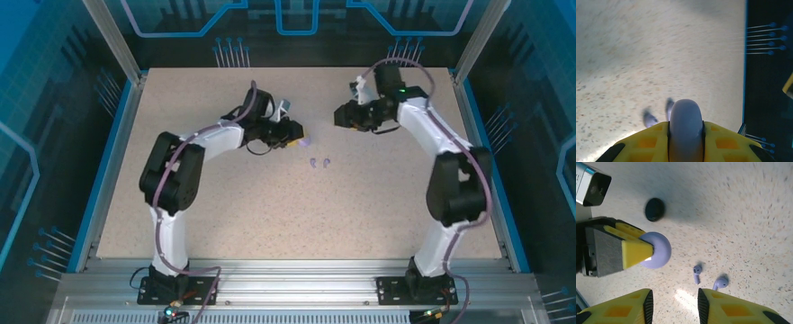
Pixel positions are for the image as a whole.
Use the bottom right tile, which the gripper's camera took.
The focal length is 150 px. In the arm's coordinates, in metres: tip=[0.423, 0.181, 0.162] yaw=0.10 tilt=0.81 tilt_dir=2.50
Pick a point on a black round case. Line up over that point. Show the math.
Black round case: at (654, 209)
Spot straight below the gripper: (740, 268)
Offset right in the picture ≈ -0.152 m
Offset up in the picture ≈ 0.106 m
Picture right, in the arm's axes = (cos(yaw), sin(yaw)) = (cos(0.10), sin(0.10)) = (0.995, 0.100)
Picture up, in the arm's axes = (-sin(yaw), cos(yaw)) = (-0.100, 0.995)
Move = offset right × picture right + offset up × picture up = -0.152 × (0.995, 0.100) + 0.106 × (-0.100, 0.995) = (-0.162, 0.090) m
New position = tip + move = (0.423, 0.181) + (-0.162, 0.090) = (0.261, 0.271) m
Length of the move = √((-0.162)² + 0.090²) = 0.185 m
Lined up already (within 0.02 m)? 0.185 ≥ 0.02, so no
